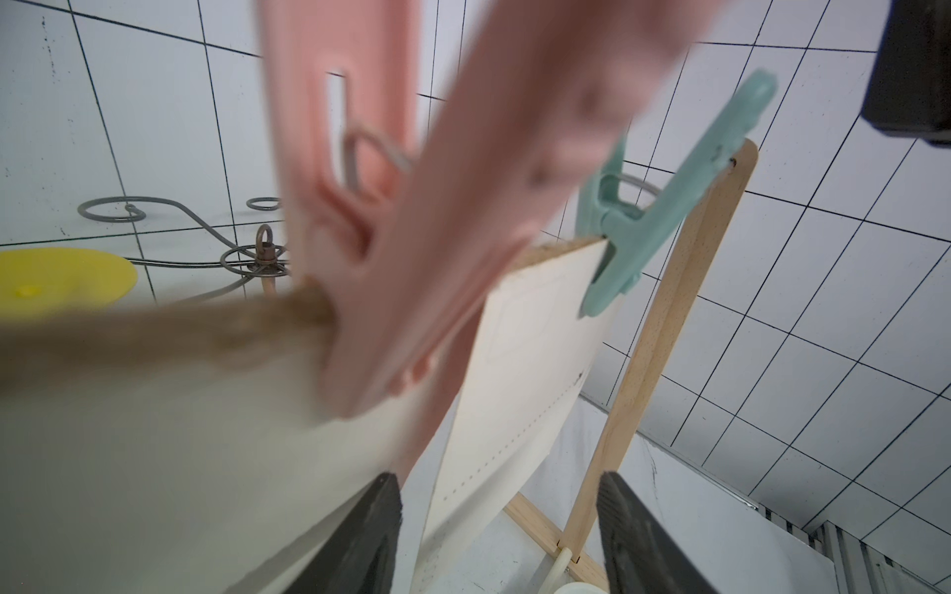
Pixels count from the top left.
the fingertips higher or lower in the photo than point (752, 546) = higher
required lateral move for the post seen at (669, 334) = right
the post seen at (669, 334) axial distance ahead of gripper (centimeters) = 16.4
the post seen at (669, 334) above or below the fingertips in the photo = above
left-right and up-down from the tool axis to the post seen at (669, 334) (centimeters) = 14.2 right and 5.6 down
